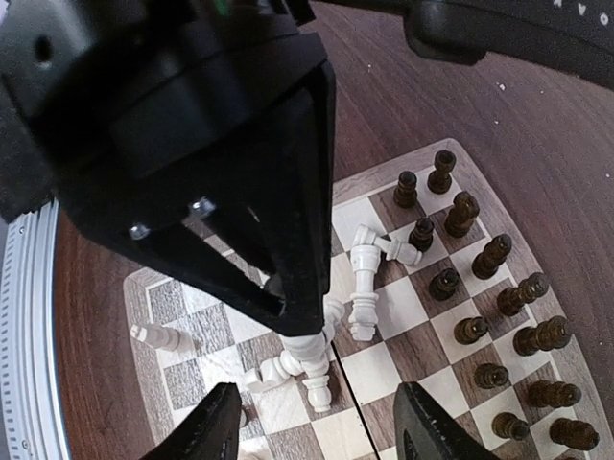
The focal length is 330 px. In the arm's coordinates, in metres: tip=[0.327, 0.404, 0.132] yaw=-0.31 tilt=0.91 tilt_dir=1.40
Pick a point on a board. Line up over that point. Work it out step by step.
Board: at (413, 347)
Where the gripper would land: (344, 393)
Error right in the picture ≈ 0.041 m
Error up in the picture ≈ 0.025 m
Picture right, in the arm's axes = (cos(yaw), sin(yaw)) = (cos(-0.31), sin(-0.31)) = (0.952, -0.305)
Picture up, in the arm's axes = (-sin(yaw), cos(yaw)) = (0.305, 0.952)
Move = error right × picture right + error up × picture up = 0.041 × (0.952, -0.305) + 0.025 × (0.305, 0.952) = (0.047, 0.011) m
Goal = tip + move = (0.327, 0.404) + (0.047, 0.011) = (0.374, 0.415) m
Distance to move = √(0.047² + 0.011²) = 0.048 m
Lined up to begin with (within 0.02 m)? 0.048 ≥ 0.02, so no
